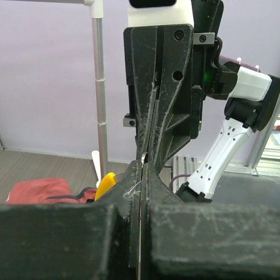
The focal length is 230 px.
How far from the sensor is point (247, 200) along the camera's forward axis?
28.18 inches

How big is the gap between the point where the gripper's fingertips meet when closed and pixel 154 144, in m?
0.020

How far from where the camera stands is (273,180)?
79.2cm

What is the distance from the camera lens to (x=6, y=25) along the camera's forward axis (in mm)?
692

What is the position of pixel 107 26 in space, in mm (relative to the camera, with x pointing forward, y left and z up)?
(655, 93, 326)

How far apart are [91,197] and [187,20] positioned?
57.8cm

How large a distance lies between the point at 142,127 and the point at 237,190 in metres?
0.692

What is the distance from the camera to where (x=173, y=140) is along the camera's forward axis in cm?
20.3

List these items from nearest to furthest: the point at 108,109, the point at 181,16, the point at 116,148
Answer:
the point at 181,16, the point at 108,109, the point at 116,148

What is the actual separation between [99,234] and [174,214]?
0.038ft

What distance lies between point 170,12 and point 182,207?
189mm

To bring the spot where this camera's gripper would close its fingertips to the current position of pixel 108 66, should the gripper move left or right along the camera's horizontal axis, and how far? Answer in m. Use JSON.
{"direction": "left", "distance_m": 0.100}

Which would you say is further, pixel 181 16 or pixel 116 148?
pixel 116 148

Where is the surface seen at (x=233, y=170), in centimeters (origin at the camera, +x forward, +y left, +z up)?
(82.7, -34.0, -11.0)

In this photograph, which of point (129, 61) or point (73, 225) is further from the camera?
point (129, 61)

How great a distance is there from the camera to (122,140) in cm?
86.1

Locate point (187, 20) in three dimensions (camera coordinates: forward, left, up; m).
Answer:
(0.185, -0.039, 0.097)

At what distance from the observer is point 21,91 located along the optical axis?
80.8 centimetres

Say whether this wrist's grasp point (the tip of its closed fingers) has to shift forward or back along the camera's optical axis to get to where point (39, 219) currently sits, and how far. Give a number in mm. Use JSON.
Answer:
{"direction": "back", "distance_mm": 116}

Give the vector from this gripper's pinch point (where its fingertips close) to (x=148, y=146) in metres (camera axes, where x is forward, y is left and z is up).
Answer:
(0.009, -0.006, 0.013)

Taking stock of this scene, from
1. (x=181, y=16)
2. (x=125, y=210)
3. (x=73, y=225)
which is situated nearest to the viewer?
(x=73, y=225)

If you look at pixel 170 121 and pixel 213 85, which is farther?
pixel 213 85

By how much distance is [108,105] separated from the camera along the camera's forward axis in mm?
790

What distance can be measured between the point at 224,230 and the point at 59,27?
77.1 centimetres

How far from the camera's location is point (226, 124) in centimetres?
53.6

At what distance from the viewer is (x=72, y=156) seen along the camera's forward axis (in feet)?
2.862

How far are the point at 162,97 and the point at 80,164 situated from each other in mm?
709
